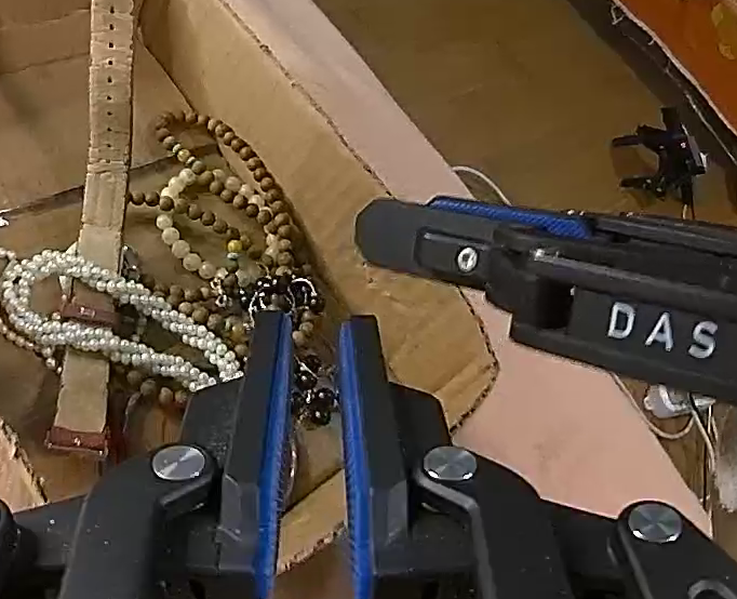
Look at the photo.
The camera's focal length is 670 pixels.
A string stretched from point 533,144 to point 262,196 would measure 852 millimetres.
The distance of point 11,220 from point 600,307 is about 235 millimetres.
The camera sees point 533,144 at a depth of 1070 millimetres.
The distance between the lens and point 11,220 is 247 millimetres.
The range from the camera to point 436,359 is 282 millimetres.
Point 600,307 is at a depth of 107 millimetres.
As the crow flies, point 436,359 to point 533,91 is 1009 millimetres.
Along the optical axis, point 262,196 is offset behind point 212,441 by 219 millimetres.
